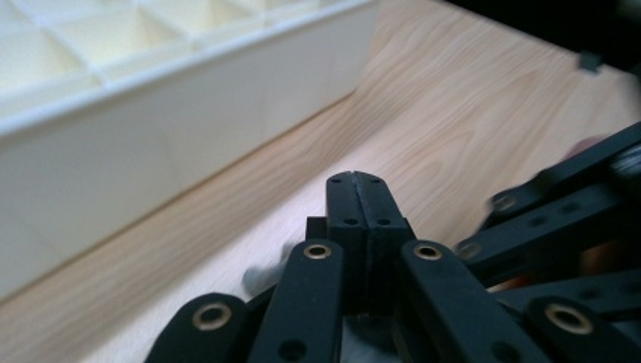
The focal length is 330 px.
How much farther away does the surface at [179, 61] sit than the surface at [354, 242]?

1.8 inches

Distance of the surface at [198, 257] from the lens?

6.2 inches

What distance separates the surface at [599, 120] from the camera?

11.0 inches

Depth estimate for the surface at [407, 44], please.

12.9 inches

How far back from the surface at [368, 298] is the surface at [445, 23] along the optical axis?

11.5 inches

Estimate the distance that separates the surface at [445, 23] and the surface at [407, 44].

3.4 inches

